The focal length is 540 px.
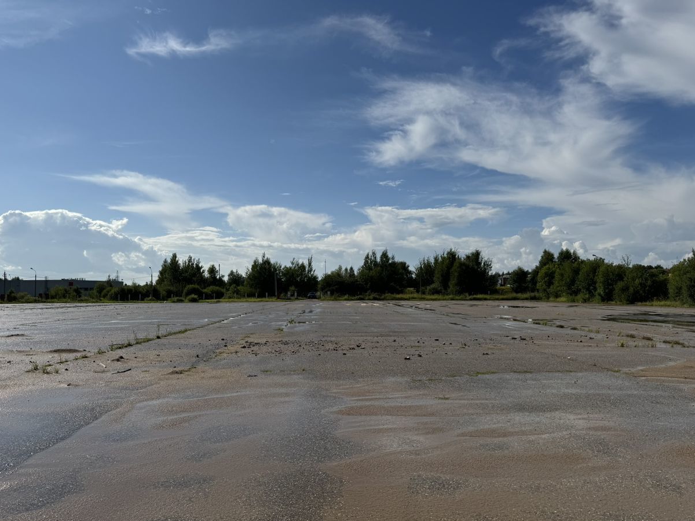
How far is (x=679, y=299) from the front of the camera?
4772cm

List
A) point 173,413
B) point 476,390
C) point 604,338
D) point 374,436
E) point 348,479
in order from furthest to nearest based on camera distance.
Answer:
point 604,338, point 476,390, point 173,413, point 374,436, point 348,479

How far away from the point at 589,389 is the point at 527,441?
3.13 meters

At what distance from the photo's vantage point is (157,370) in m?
9.23

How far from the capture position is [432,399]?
6822mm

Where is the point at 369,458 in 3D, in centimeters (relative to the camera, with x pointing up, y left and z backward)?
(-164, -18, -448)

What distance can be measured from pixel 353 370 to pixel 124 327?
538 inches

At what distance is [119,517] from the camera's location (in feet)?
11.0

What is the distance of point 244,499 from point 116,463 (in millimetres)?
1413

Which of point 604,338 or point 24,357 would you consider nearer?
point 24,357

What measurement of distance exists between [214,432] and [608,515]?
3.54 meters

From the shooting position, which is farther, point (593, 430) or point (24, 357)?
point (24, 357)

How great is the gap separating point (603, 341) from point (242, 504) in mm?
13410

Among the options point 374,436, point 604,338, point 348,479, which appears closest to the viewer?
point 348,479

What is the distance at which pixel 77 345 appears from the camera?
1350cm

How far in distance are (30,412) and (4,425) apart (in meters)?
0.61

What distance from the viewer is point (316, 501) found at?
3579 millimetres

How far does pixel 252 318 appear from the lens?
27344mm

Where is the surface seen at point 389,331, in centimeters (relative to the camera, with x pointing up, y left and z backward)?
(-236, -138, -1779)

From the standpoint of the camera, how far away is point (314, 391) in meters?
7.41

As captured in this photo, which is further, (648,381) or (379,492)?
(648,381)

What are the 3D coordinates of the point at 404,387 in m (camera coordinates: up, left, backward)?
(-1.80, -0.80, -7.64)

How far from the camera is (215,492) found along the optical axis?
377 cm
